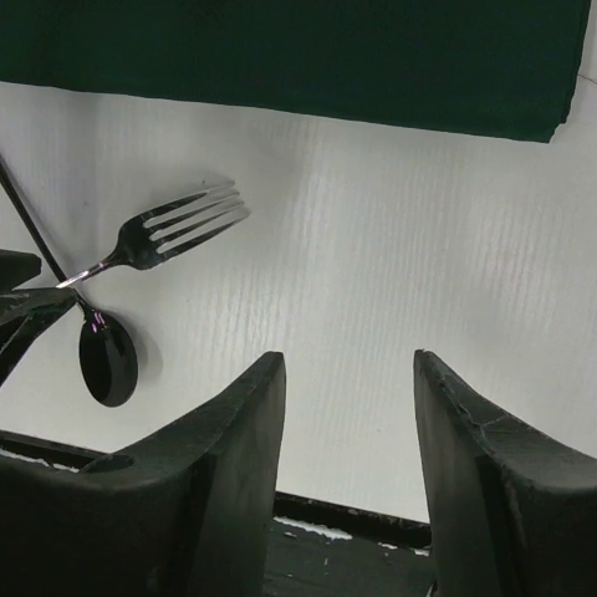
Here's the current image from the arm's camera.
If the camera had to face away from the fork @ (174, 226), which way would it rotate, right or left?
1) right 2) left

1)

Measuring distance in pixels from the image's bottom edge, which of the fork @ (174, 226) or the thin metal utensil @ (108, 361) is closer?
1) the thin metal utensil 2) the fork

1)

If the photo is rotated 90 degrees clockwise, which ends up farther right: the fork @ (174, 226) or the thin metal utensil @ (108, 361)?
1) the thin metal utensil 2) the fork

2)

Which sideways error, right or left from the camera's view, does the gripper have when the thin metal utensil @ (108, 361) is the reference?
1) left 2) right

2)

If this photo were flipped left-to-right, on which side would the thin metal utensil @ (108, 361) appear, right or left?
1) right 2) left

1)

